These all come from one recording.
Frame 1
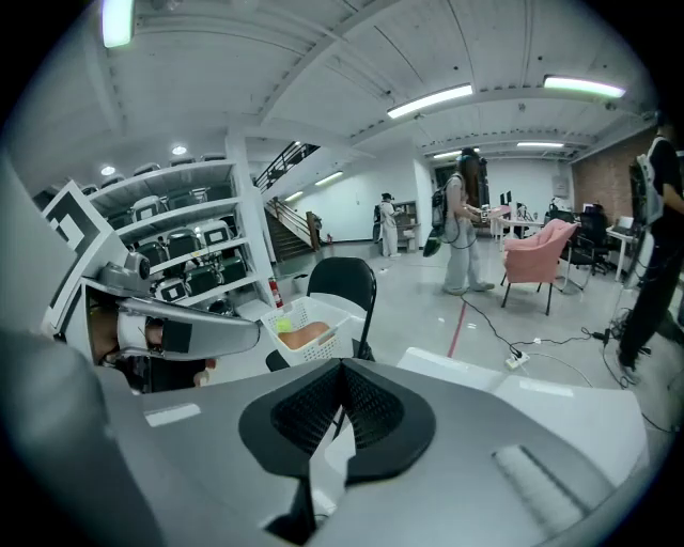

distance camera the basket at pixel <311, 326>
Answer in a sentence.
The camera depth at the basket at pixel <311, 326> is 0.70 m.
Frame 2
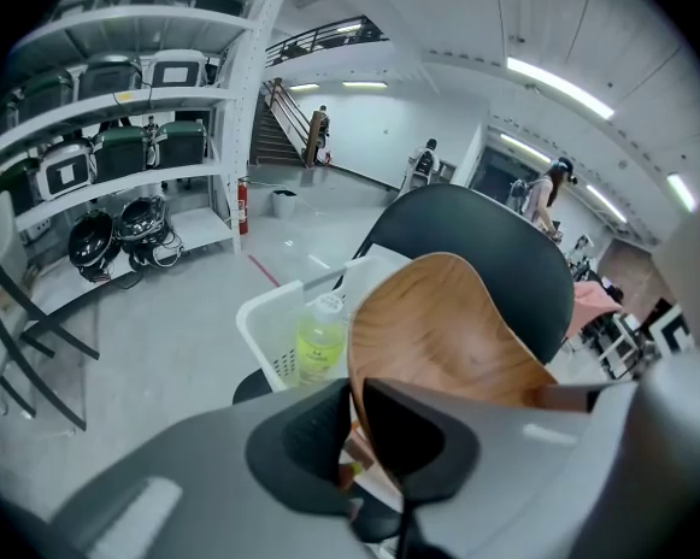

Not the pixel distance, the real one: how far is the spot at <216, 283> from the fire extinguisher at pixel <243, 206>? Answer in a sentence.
A string stretched from the spot at <216, 283> to the fire extinguisher at pixel <243, 206> would measure 0.71 m.
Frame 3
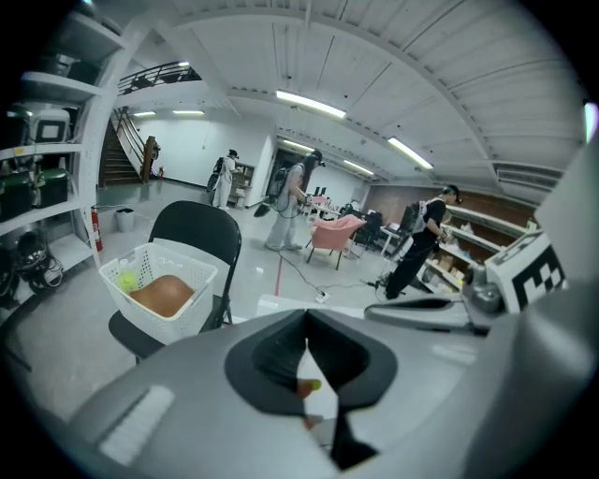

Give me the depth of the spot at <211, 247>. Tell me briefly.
The spot at <211, 247> is at a depth of 0.51 m.
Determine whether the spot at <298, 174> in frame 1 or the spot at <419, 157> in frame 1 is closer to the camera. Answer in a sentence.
When the spot at <298, 174> in frame 1 and the spot at <419, 157> in frame 1 are compared by distance to the camera, the closer is the spot at <419, 157> in frame 1.
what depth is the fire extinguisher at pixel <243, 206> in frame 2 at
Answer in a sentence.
Measured from the camera, the fire extinguisher at pixel <243, 206> in frame 2 is 1.31 m away.
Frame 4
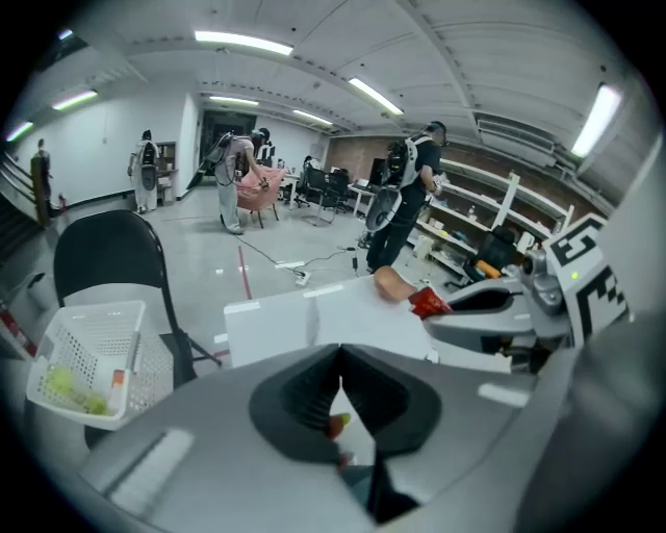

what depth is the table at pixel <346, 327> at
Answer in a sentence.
Judging by eye, the table at pixel <346, 327> is 0.56 m from the camera.
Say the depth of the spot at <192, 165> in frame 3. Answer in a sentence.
The camera sees the spot at <192, 165> in frame 3 at a depth of 3.43 m.
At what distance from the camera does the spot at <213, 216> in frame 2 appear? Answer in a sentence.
The z-distance from the camera to the spot at <213, 216> in frame 2 is 1.22 m.
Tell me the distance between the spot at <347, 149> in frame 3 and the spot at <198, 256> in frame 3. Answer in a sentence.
The direct distance between the spot at <347, 149> in frame 3 and the spot at <198, 256> in frame 3 works out to 5.09 m.
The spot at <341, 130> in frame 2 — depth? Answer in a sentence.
The image puts the spot at <341, 130> in frame 2 at a depth of 4.13 m.
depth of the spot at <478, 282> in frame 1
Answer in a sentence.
Along the camera's viewing axis, the spot at <478, 282> in frame 1 is 1.55 m out.
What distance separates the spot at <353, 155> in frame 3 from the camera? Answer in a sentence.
Measured from the camera, the spot at <353, 155> in frame 3 is 4.56 m away.
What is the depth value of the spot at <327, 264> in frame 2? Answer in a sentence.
The camera is separated from the spot at <327, 264> in frame 2 by 1.40 m.
